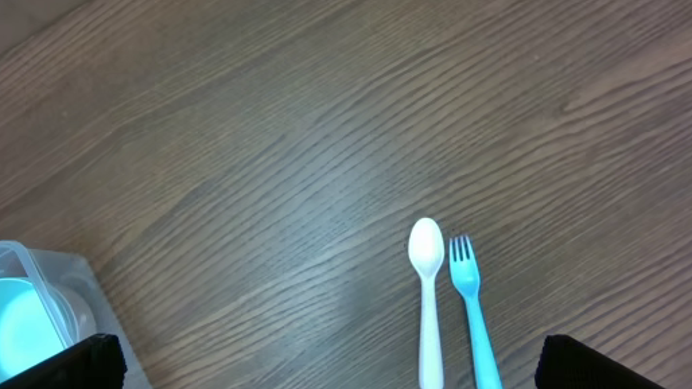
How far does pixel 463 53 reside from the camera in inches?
17.50

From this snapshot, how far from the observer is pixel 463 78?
44.1 centimetres

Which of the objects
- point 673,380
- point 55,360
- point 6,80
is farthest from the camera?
point 6,80

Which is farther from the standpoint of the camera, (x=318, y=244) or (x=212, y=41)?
(x=212, y=41)

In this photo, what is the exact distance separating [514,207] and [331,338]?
21.3cm

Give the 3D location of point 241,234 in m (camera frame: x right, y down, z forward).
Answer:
(-0.105, 0.040, 0.432)

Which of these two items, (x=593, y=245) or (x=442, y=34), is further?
(x=442, y=34)

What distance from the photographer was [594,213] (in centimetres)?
41.6

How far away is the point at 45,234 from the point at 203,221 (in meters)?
0.175

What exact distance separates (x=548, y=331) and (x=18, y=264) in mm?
485

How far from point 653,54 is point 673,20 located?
3.9 centimetres

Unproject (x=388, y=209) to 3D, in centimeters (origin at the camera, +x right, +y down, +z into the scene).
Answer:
(4.1, 1.5, 42.8)

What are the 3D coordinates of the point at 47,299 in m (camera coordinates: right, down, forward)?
(-0.236, 0.083, 0.331)

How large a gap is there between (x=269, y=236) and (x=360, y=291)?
0.339 ft

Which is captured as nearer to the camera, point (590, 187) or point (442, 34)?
point (590, 187)

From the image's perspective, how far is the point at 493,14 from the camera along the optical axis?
1.471 feet

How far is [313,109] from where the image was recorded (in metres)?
0.445

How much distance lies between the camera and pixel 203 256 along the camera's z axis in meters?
0.431

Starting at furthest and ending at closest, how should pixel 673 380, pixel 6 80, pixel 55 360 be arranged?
pixel 6 80 > pixel 673 380 > pixel 55 360

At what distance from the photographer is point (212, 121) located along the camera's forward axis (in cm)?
45.0

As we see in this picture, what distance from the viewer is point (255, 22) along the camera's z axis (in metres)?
0.463

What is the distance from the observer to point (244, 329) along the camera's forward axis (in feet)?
1.374

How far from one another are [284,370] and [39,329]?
0.245 metres
